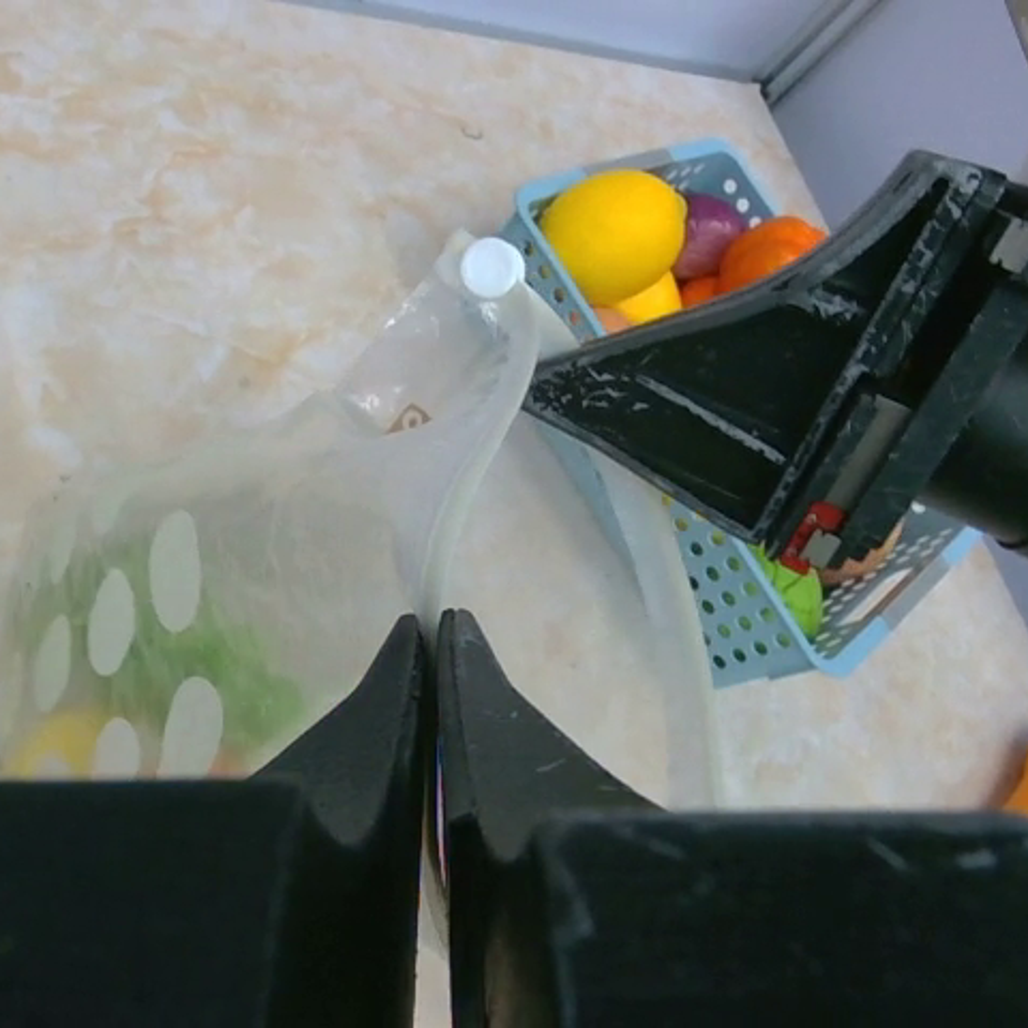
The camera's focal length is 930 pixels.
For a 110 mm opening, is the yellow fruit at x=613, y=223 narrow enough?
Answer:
Yes.
